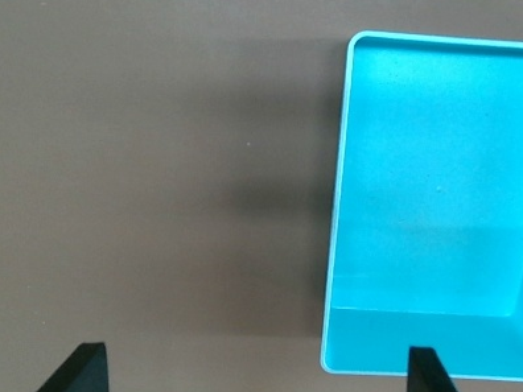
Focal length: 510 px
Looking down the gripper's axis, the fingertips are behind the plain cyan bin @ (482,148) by 15 inches.
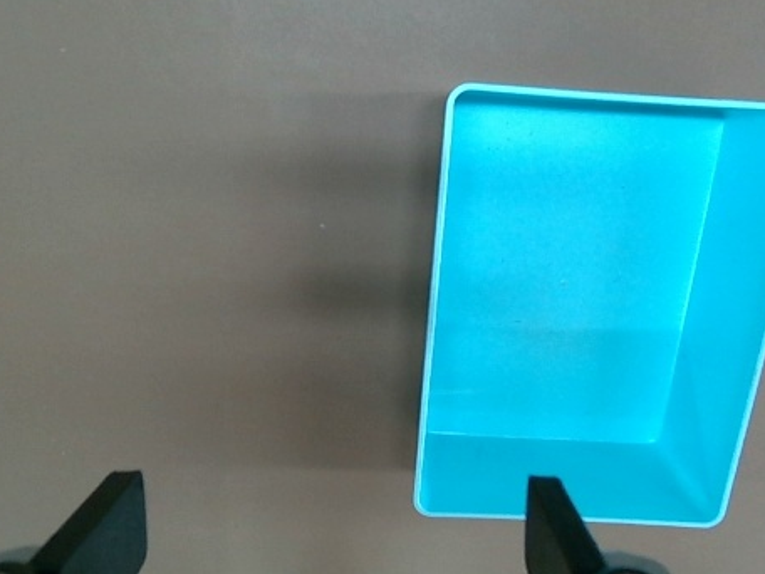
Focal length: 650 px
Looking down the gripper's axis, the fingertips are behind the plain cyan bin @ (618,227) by 15 inches.
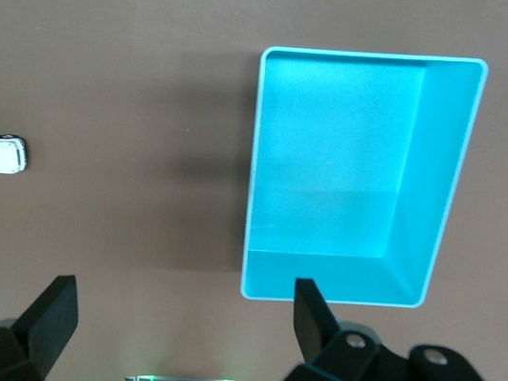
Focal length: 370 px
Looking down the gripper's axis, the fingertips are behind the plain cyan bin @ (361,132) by 14 inches.
